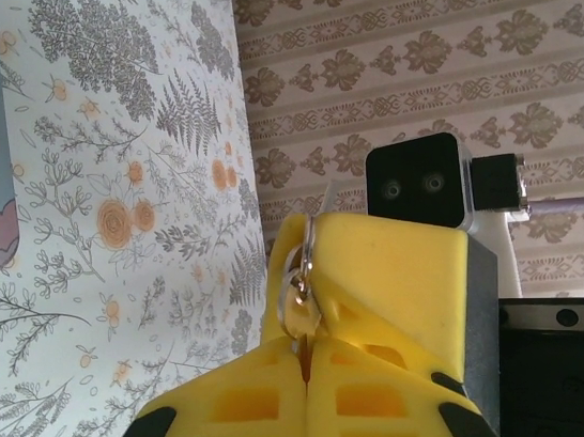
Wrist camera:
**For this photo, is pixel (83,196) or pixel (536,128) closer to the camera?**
Pixel (83,196) is closer.

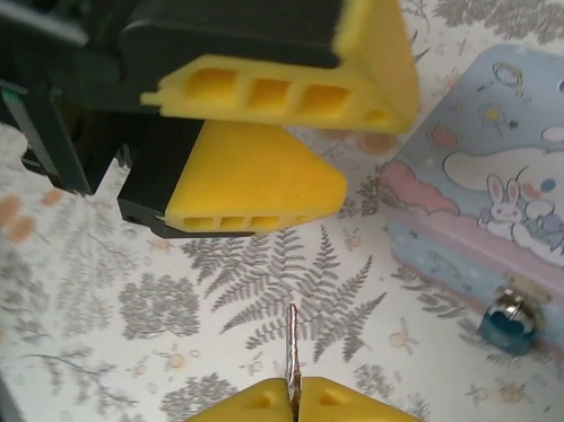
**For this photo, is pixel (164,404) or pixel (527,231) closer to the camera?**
Pixel (527,231) is closer.

